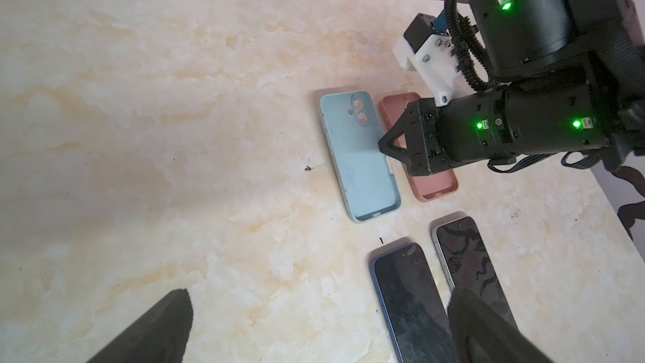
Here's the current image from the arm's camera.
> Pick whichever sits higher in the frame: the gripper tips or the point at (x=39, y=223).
The point at (x=39, y=223).
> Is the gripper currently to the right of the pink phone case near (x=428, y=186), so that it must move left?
Nope.
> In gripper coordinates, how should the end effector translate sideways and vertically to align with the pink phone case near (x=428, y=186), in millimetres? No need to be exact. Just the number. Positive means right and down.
151, 117
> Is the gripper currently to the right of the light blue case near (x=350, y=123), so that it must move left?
Nope.
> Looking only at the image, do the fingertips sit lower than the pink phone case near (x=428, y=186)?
Yep.
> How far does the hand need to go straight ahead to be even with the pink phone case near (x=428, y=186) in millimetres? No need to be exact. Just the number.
245
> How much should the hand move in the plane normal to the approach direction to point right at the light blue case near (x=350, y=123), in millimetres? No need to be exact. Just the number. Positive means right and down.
45, 42
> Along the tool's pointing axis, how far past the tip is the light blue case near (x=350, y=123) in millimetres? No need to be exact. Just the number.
276
